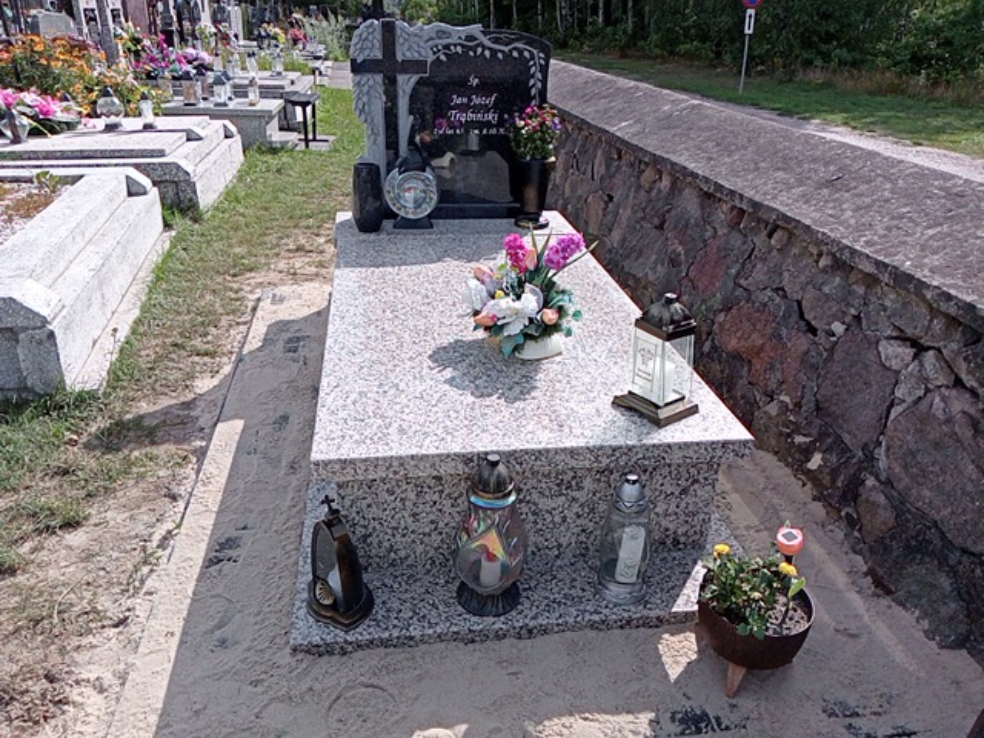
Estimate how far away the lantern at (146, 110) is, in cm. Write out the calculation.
Opposite edges: (143, 91), (150, 130)
Physical size ≈ 27.3 cm
Size in pixels = √((150 − 143)² + (130 − 91)²) = 40 px
Focal length ≈ 800 px
Distance from the camera = focal length × physical size ÷ size in pixels = 800 × 27.3 ÷ 40 = 546.0 cm
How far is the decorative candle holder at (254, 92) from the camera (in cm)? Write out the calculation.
Opposite edges: (252, 76), (254, 105)
Physical size ≈ 25.4 cm
Size in pixels = √((254 − 252)² + (105 − 76)²) = 29 px
Distance from the camera = focal length × physical size ÷ size in pixels = 800 × 25.4 ÷ 29 = 700.7 cm
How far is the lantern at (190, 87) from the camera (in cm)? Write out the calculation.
Opposite edges: (188, 72), (189, 105)
Physical size ≈ 28.3 cm
Size in pixels = √((189 − 188)² + (105 − 72)²) = 33 px
Distance from the camera = focal length × physical size ÷ size in pixels = 800 × 28.3 ÷ 33 = 686.1 cm
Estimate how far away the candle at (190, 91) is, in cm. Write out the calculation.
Opposite edges: (188, 72), (189, 105)
Physical size ≈ 28.3 cm
Size in pixels = √((189 − 188)² + (105 − 72)²) = 33 px
Distance from the camera = focal length × physical size ÷ size in pixels = 800 × 28.3 ÷ 33 = 686.1 cm
